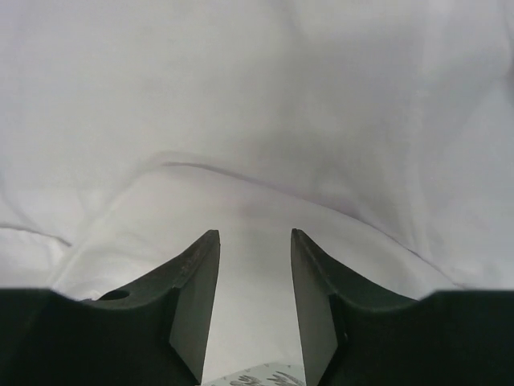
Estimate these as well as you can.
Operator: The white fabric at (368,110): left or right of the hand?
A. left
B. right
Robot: B
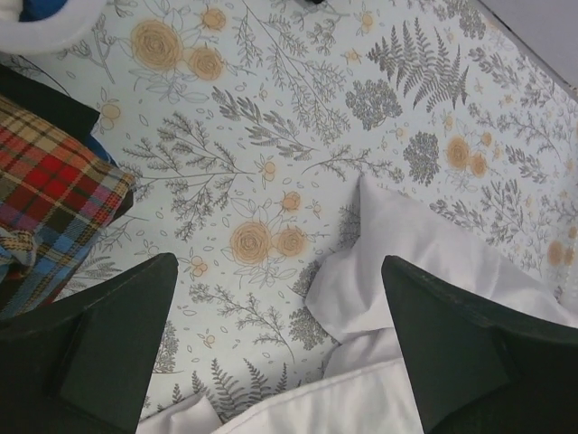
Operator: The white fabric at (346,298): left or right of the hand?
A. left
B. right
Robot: B
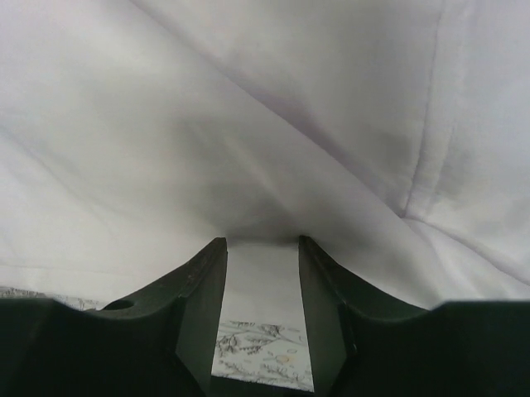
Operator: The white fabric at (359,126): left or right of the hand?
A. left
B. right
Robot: B
